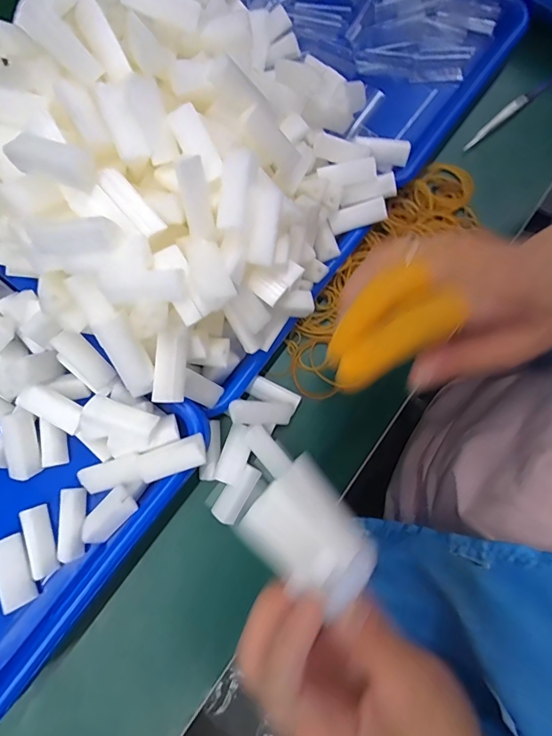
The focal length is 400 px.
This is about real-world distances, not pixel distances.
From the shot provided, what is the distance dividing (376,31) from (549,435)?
1.323 ft

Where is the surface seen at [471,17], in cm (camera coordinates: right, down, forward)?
(18.2, -32.8, 36.3)

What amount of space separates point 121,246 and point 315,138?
7.64 inches

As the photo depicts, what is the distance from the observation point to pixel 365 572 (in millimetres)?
177

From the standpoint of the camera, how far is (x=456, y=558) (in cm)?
27.2

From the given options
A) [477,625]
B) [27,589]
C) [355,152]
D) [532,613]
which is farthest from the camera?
[355,152]

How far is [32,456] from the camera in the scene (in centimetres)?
28.9

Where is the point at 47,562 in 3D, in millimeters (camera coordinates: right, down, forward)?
(-153, 130, 279)

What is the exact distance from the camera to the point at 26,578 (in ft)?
0.926

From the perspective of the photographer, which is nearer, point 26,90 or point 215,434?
point 26,90

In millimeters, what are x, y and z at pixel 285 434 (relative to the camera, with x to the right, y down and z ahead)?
(8, 54, 335)

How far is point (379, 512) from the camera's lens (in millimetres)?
424

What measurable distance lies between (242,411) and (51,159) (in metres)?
0.194

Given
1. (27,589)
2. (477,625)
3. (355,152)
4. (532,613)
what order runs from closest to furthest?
(532,613), (477,625), (27,589), (355,152)

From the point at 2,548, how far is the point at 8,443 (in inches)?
2.76

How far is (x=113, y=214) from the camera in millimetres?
226

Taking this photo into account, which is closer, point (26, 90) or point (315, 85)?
point (26, 90)

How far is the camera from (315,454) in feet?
1.086

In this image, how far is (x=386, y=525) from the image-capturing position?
348 millimetres

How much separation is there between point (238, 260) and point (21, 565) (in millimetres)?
254

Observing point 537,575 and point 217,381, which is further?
point 217,381

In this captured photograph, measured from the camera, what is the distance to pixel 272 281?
0.270 meters

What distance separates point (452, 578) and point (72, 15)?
0.420 metres
